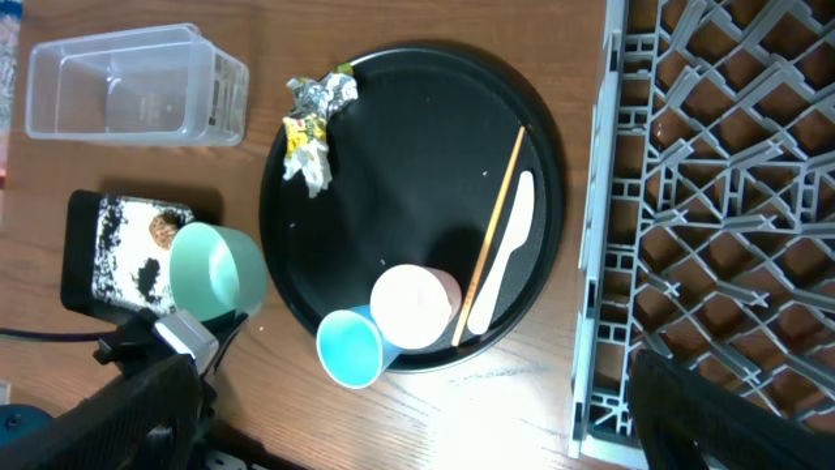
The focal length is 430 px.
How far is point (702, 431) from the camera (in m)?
0.07
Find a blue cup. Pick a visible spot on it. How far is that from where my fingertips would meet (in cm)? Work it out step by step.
Where the fingertips would meet: pixel (412, 388), depth ≈ 9.5 cm
Blue cup: pixel (358, 354), depth ≈ 42.3 cm
Ahead = object depth - fingertip depth = 42.3 - 9.5 = 32.8 cm
Right of the fingertips ≈ -5.5 cm
Down from the fingertips ≈ 8.6 cm
Distance = √(ahead² + right² + down²) = √(32.8² + (-5.5)² + 8.6²) = 34.4 cm
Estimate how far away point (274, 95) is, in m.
0.55
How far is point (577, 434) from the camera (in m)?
0.39
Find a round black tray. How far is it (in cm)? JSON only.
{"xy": [422, 137], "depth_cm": 47.6}
